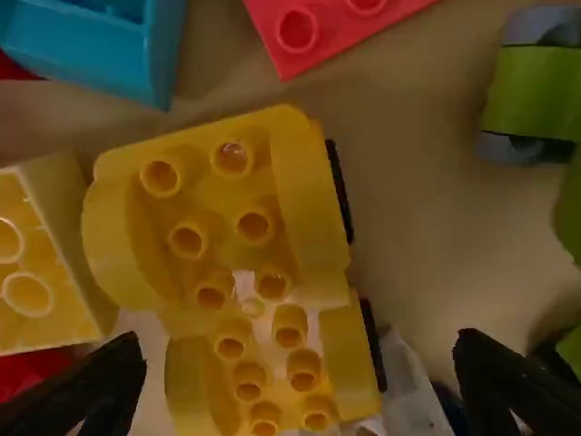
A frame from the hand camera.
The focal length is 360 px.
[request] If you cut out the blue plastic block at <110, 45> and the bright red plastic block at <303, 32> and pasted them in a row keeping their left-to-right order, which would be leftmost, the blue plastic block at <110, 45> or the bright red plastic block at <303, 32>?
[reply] The blue plastic block
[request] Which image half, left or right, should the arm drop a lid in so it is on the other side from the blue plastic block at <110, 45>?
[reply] Right
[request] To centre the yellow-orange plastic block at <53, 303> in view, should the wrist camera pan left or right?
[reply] Left
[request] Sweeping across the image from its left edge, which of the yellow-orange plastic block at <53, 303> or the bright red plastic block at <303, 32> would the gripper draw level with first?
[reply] The yellow-orange plastic block
